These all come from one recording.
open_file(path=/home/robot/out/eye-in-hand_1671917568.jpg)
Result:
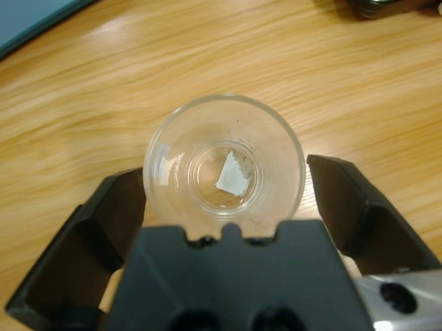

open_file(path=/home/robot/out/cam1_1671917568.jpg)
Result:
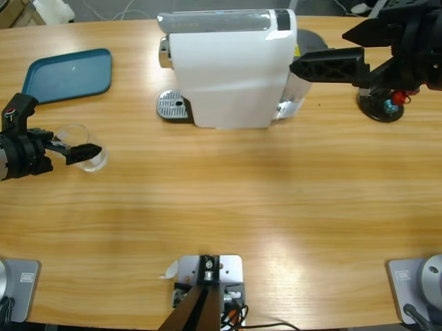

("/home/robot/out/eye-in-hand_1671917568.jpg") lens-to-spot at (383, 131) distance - 7.0 inches
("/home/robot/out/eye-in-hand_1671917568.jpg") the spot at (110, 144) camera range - 6.9 inches
